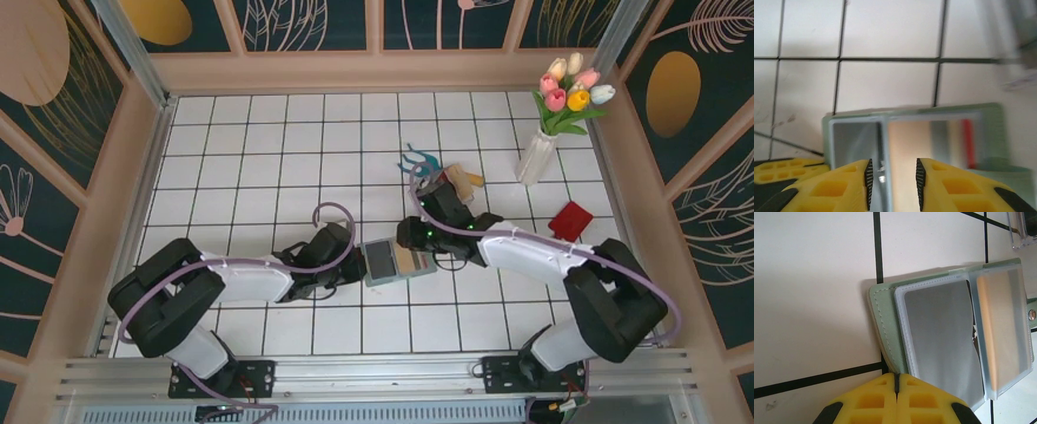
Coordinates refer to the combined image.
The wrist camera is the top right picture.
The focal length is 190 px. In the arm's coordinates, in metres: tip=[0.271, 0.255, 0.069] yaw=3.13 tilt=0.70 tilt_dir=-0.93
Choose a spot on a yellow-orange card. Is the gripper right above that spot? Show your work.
Yellow-orange card: at (909, 140)
Going straight down, the gripper lands at: (929, 148)
Gap right in the picture ≈ -0.015 m
Gap up in the picture ≈ 0.006 m
Picture right, in the arm's axes = (cos(yaw), sin(yaw)) = (cos(3.13), sin(3.13)) = (-1.000, 0.012)
Picture up, in the arm's axes = (-sin(yaw), cos(yaw)) = (-0.012, -1.000)
Move = gap right × picture right + gap up × picture up = -0.015 × (-1.000, 0.012) + 0.006 × (-0.012, -1.000) = (0.015, -0.006) m
New position = tip + move = (0.271, 0.255) + (0.015, -0.006) = (0.286, 0.249) m
Distance to move = √(0.015² + (-0.006)²) = 0.016 m
Lined up (within 0.02 m)? 0.016 < 0.02, so yes
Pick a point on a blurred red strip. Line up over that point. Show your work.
Blurred red strip: at (968, 142)
Going straight down, the gripper lands at: (929, 148)
Gap right in the picture ≈ 0.029 m
Gap up in the picture ≈ 0.005 m
Picture right, in the arm's axes = (cos(yaw), sin(yaw)) = (cos(3.13), sin(3.13)) = (-1.000, 0.012)
Picture up, in the arm's axes = (-sin(yaw), cos(yaw)) = (-0.012, -1.000)
Move = gap right × picture right + gap up × picture up = 0.029 × (-1.000, 0.012) + 0.005 × (-0.012, -1.000) = (-0.029, -0.005) m
New position = tip + move = (0.271, 0.255) + (-0.029, -0.005) = (0.242, 0.250) m
Distance to move = √((-0.029)² + (-0.005)²) = 0.029 m
Lined up before the move (within 0.02 m)? 0.029 ≥ 0.02, so no
